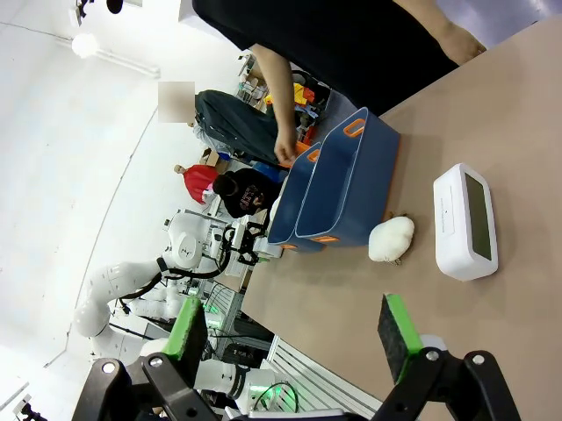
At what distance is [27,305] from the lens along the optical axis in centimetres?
353.4

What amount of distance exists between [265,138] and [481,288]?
200.5 centimetres

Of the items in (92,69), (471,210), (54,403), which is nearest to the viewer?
(471,210)

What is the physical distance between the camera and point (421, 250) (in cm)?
45.7

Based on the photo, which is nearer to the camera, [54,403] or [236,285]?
[236,285]

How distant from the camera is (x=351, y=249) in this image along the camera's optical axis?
0.655 metres

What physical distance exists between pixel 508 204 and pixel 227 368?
0.953 meters

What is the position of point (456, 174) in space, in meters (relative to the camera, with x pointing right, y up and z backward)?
(0.211, 0.050, -0.345)

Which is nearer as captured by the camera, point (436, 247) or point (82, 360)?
point (436, 247)

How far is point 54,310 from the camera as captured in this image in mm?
3740

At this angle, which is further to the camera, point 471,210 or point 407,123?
point 407,123

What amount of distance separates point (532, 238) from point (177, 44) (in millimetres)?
4831

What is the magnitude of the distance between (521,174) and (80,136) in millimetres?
5251

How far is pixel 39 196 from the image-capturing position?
3.786 meters

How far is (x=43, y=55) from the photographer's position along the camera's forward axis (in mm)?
3796

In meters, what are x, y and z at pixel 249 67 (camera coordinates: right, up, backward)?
(-0.462, 2.157, -4.242)

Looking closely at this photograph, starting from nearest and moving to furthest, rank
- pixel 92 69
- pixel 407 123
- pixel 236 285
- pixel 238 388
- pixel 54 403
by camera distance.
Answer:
pixel 407 123 < pixel 238 388 < pixel 236 285 < pixel 54 403 < pixel 92 69

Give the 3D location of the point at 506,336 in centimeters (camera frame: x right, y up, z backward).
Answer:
(24.0, -12.8, -26.5)

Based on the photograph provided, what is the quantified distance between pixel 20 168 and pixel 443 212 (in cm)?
534.9

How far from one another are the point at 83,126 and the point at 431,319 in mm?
5236

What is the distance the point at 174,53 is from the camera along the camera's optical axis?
4.188 metres

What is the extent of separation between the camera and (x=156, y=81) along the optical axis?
4755 millimetres

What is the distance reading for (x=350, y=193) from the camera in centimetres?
54.4
